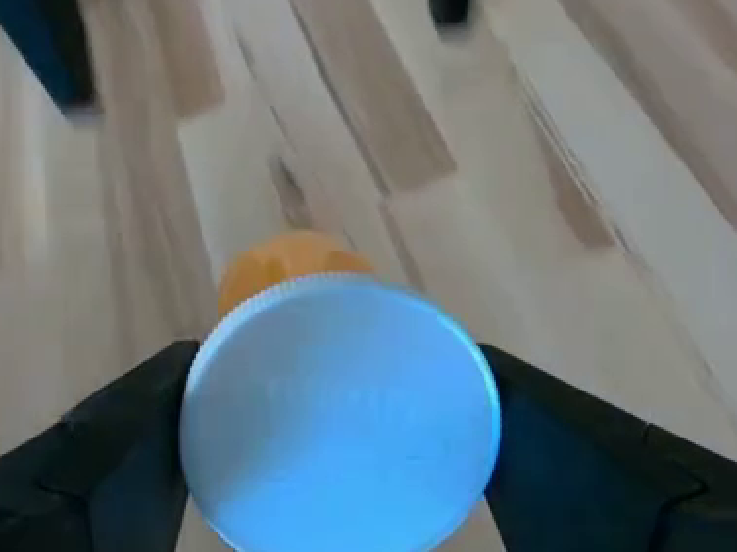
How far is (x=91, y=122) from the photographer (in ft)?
1.204

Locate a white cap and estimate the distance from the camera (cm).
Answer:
[338, 419], 8.5 cm

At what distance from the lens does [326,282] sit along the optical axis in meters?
0.082

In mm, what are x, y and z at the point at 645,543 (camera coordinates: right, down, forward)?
(27, 26, 66)

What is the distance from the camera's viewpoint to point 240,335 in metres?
0.081

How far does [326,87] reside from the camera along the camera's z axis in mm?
347

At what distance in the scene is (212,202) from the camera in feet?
1.072

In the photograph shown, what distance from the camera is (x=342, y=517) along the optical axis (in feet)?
0.285

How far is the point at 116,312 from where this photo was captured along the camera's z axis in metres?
0.308

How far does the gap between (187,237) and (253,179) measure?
0.153 ft

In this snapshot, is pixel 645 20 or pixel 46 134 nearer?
pixel 645 20

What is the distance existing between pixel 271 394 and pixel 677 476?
0.046m

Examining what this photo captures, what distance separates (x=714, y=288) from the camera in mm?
270

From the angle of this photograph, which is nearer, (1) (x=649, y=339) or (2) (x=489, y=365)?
(2) (x=489, y=365)

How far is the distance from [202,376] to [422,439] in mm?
30

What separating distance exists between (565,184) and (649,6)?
0.112 meters

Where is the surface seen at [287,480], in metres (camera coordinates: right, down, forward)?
(-0.011, 0.027, 0.085)

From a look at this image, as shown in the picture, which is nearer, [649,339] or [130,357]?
[649,339]
